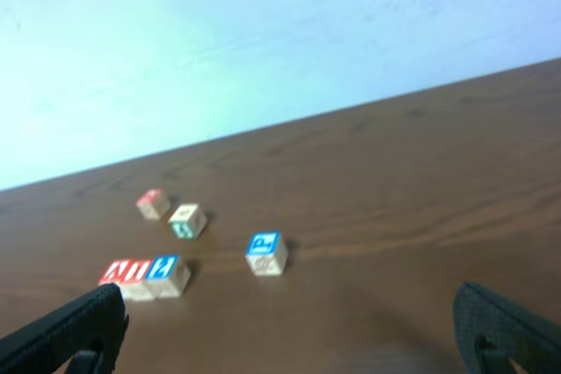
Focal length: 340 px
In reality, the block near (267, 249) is 0.041 m wide.
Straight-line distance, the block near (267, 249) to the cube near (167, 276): 0.105 m.
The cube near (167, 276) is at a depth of 0.334 m.
